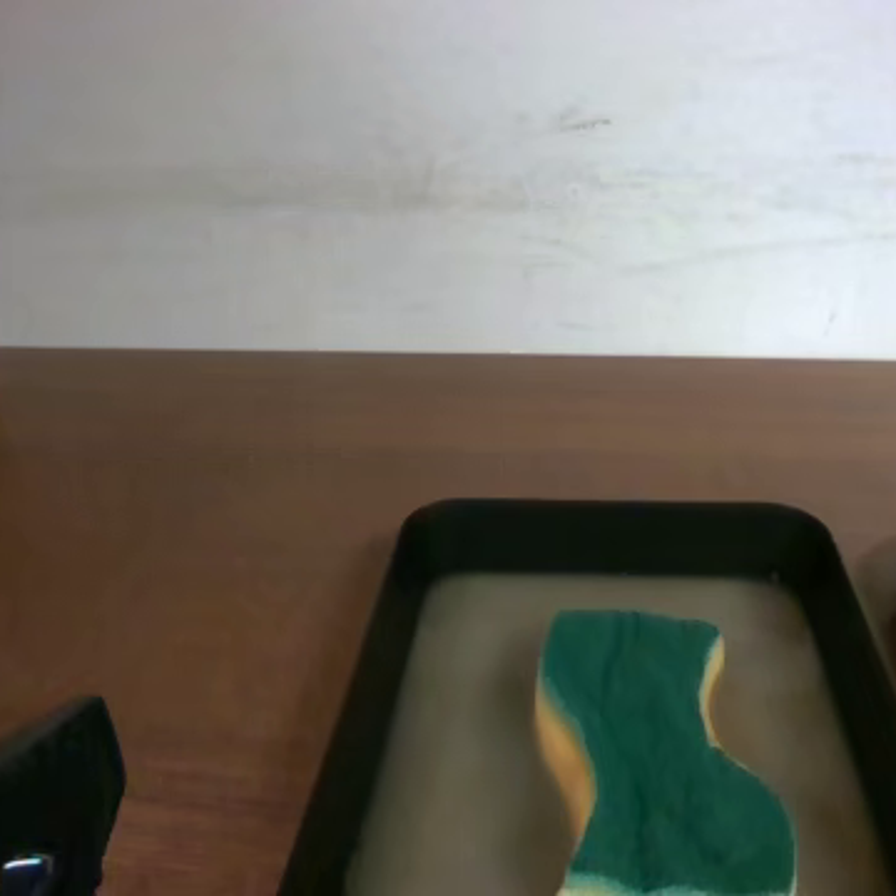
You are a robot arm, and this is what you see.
Input: What three-part shift, in the hand's frame, reaches the sponge (cm)?
Output: right by 4.7, down by 13.2, forward by 9.6
Input: Are my finger tips less than 60 cm off from the small dark tray at (x=760, y=543)? Answer yes or no.
Output: yes
